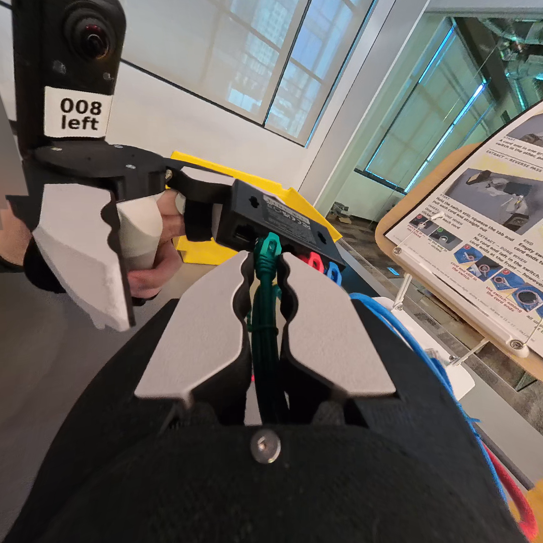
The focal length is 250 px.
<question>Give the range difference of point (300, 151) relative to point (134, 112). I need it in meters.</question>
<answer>1.125 metres</answer>
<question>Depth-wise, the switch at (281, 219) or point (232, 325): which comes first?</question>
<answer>point (232, 325)</answer>
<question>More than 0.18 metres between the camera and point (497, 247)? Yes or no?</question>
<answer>yes</answer>
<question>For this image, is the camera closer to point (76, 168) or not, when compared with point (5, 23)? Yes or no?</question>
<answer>yes</answer>
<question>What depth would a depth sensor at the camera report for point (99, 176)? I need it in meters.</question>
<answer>0.139 metres</answer>
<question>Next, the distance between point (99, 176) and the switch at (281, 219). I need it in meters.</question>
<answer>0.106 metres</answer>
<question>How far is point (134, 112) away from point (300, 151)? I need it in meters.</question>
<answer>1.983 metres</answer>
